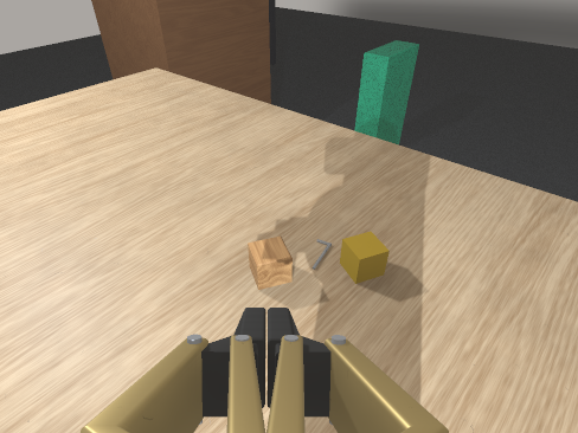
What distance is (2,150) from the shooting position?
2.081 ft

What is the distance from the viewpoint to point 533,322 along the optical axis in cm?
36.2

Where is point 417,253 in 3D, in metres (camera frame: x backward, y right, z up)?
(-0.437, 0.143, -0.042)

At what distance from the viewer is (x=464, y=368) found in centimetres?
32.2

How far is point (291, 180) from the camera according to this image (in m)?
0.561

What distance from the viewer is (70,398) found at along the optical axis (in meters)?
0.294

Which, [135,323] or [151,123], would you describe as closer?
[135,323]

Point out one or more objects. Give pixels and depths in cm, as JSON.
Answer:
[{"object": "hex key", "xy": [322, 253], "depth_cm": 43.0}, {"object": "cube", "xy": [270, 263], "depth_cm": 37.2}]

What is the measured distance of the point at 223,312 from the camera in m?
0.365

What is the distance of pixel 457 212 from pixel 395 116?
1.603 metres

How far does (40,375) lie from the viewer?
0.309m

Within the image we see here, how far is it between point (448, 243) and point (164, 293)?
1.053 feet

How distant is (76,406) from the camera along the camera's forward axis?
28.9 centimetres

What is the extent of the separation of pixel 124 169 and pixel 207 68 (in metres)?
1.054

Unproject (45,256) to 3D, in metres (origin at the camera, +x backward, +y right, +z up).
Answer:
(-0.428, -0.278, -0.045)

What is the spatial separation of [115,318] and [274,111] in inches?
20.71
